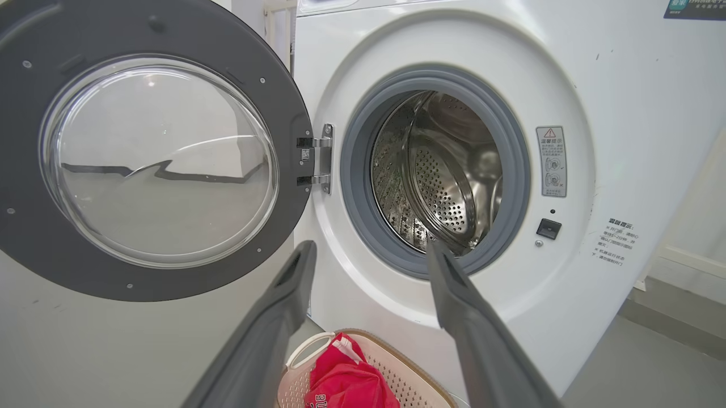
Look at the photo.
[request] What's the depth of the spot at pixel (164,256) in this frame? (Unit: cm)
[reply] Depth: 41.8 cm.
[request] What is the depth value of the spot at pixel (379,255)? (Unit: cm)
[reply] Estimated at 53.7 cm.
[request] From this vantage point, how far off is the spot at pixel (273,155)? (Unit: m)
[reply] It's 0.473 m away.
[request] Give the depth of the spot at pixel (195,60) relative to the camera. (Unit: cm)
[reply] Roughly 36.8 cm from the viewpoint.
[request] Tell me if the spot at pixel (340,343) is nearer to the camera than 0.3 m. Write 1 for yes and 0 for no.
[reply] 0
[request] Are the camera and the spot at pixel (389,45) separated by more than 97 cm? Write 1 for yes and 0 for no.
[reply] 0
